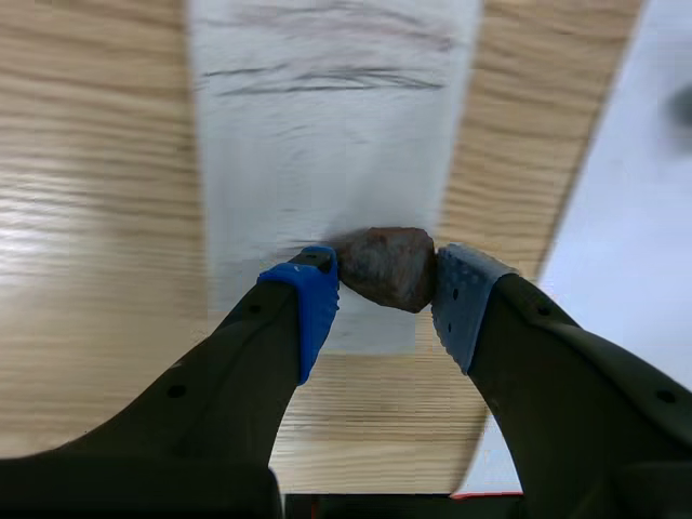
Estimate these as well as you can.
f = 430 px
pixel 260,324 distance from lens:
9.6 cm
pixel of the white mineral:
No white mineral in view
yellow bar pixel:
Not in frame
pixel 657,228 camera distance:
13.4 cm
